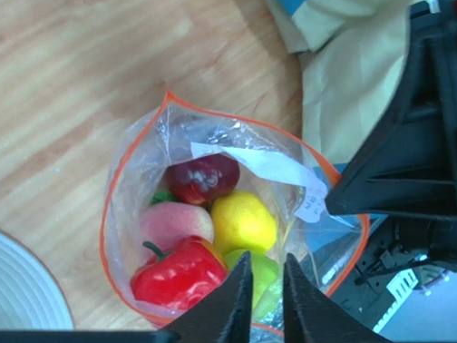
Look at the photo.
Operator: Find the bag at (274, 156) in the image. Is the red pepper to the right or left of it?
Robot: left
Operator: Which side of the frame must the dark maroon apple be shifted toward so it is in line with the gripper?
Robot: right
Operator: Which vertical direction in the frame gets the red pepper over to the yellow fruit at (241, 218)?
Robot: up
